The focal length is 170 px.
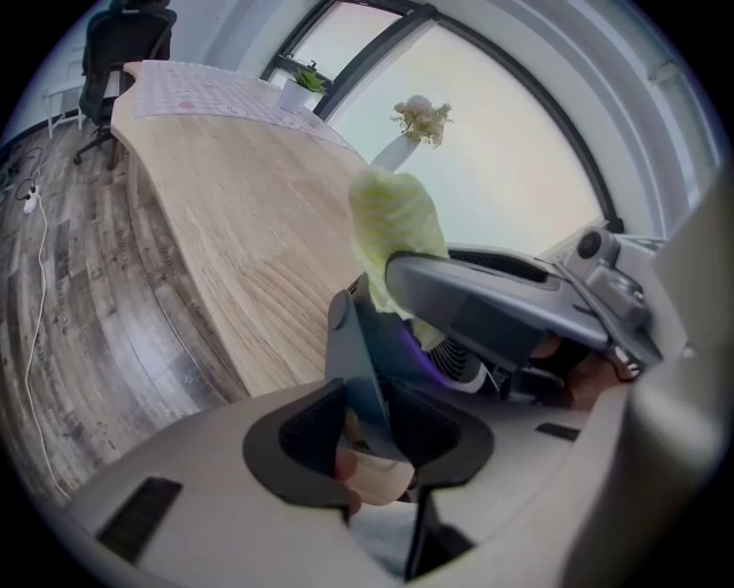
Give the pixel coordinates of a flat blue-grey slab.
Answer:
(358,345)

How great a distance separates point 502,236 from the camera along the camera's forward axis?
830mm

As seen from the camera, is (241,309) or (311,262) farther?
(311,262)

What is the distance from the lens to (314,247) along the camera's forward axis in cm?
20.5

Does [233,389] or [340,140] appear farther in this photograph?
[340,140]

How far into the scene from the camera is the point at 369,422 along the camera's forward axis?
90mm

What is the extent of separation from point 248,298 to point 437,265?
14.0 cm

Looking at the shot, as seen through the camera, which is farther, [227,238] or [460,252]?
[227,238]

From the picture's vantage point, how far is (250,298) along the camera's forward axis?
12.9 cm

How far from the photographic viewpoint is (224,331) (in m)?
0.105

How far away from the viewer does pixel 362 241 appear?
0.303ft

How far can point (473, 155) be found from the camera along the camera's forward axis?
70.3 cm

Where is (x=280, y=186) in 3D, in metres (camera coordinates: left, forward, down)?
(0.122, 0.211, -0.154)

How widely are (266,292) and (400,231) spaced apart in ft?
0.404

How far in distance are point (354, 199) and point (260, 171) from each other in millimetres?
229

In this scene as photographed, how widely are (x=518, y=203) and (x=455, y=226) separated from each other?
0.393 meters

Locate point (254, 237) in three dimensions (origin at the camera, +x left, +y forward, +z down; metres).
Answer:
(0.113, 0.153, -0.058)

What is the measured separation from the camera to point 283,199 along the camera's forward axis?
205 millimetres
